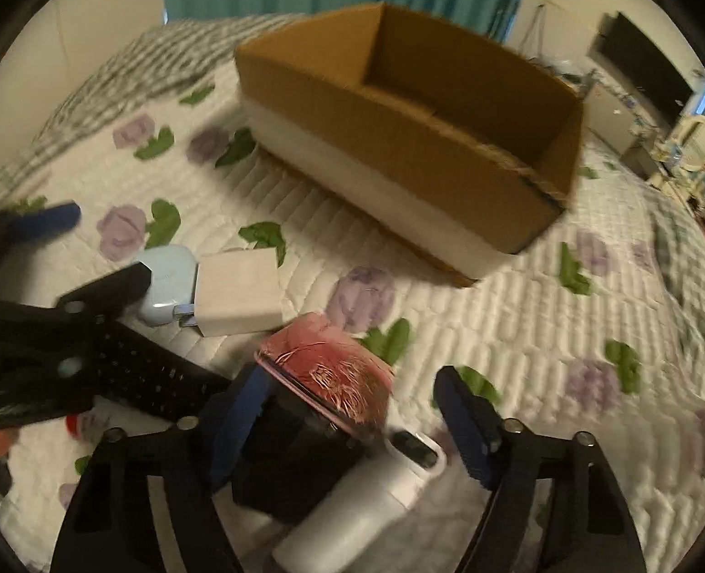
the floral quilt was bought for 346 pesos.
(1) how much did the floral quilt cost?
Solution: it cost 346 pesos.
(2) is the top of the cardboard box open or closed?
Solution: it's open at the top.
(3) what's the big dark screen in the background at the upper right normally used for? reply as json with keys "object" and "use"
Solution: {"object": "tv or monitor screen", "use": "watching or displaying video"}
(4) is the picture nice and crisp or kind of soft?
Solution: it's kind of soft and blurry, especially toward the background.
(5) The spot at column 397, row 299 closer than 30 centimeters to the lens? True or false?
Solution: true
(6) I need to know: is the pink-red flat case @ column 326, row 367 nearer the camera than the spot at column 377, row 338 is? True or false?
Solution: true
